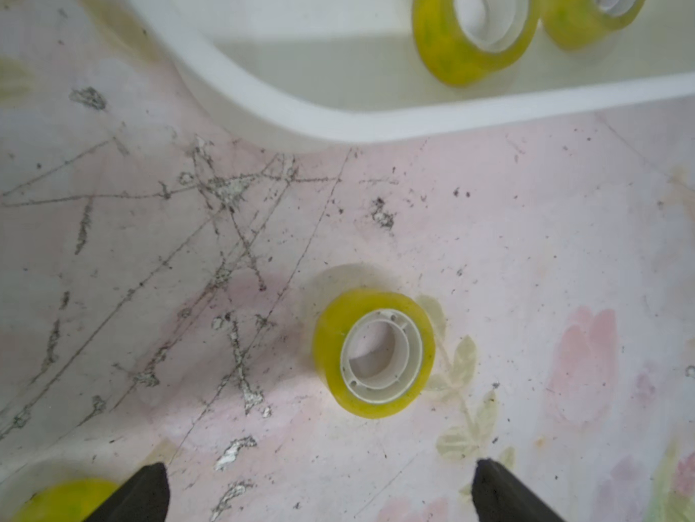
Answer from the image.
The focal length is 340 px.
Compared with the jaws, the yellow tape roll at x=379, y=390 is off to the right.
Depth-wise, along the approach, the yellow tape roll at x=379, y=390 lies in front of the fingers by 1.8 inches.
